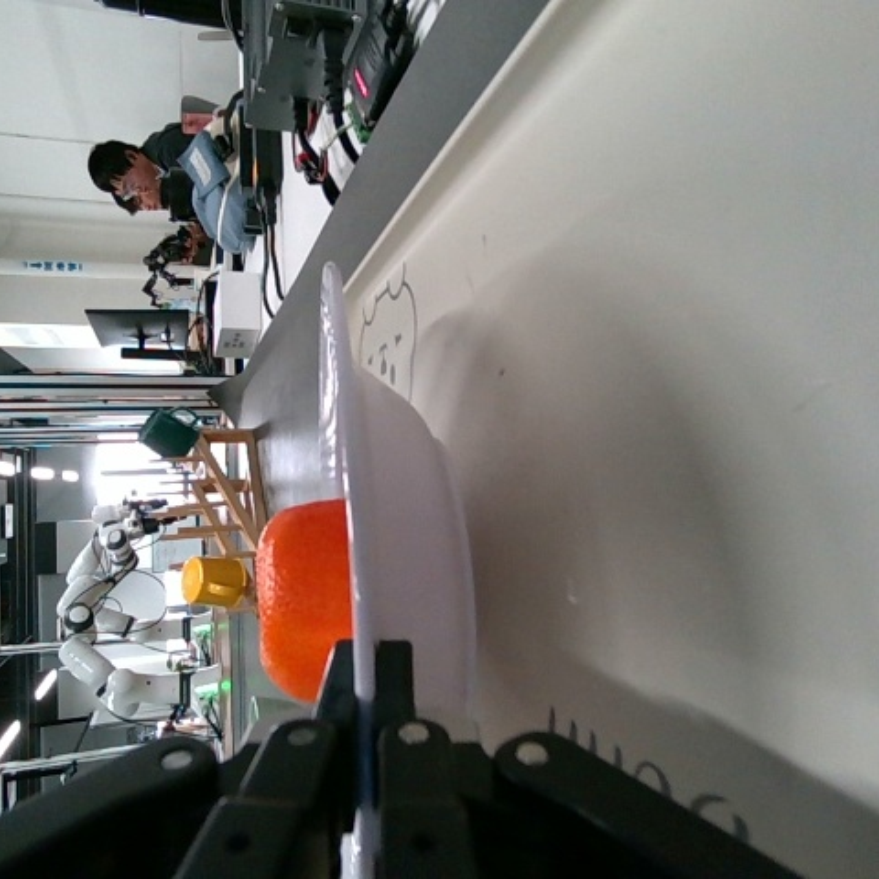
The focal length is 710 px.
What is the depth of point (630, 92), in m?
0.161
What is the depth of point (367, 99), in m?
0.395
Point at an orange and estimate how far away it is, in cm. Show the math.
Location: (301, 559)
Endpoints: (299, 505), (308, 701)
Apparent size = √((308 − 299)² + (701 − 505)²) = 196 px
Real size ≈ 5.9 cm
Distance = focal length × real size / apparent size = 710 × 5.9 / 196 = 21.4 cm
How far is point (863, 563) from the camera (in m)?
0.107
